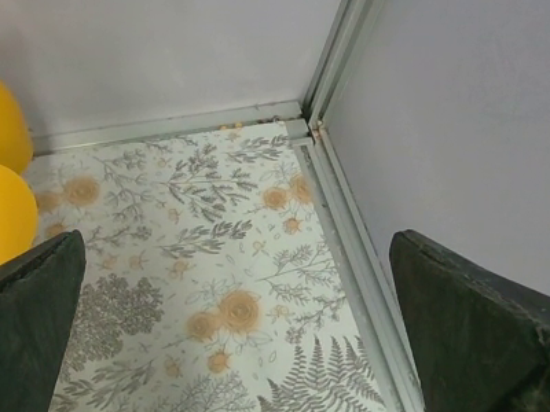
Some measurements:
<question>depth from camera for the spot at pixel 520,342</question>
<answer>Approx. 8.5 cm</answer>
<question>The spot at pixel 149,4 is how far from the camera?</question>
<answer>Approx. 50.4 cm</answer>
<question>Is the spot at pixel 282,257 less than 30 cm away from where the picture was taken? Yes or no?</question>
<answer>No</answer>
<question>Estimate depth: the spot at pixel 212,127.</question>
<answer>Approx. 67.5 cm</answer>
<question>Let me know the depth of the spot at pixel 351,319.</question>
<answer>Approx. 58.8 cm</answer>
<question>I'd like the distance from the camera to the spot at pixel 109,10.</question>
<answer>Approx. 49.4 cm</answer>
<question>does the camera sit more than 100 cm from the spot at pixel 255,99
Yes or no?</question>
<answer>No</answer>
